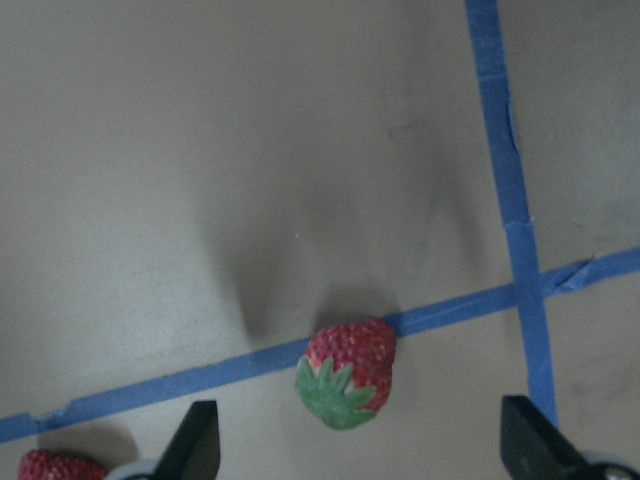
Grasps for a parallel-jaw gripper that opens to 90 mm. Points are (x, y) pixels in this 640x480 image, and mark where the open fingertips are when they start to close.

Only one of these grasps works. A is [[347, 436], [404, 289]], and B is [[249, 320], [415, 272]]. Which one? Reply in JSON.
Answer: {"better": "A", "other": "slips"}

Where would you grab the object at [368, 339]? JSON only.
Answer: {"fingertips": [[262, 372], [425, 339]]}

